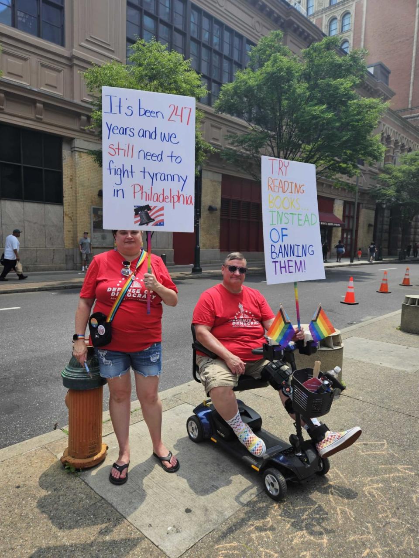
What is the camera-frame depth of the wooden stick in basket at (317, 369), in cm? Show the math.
Edges: (317, 360), (316, 378)
Actual size parallel to the image plane ≈ 12.5 cm
Size in the image = √((317 - 316)² + (378 - 360)²) = 18 px
Focal length ≈ 380 px
Depth = focal length · actual size / size in the image = 380 · 12.5 / 18 = 263.9 cm
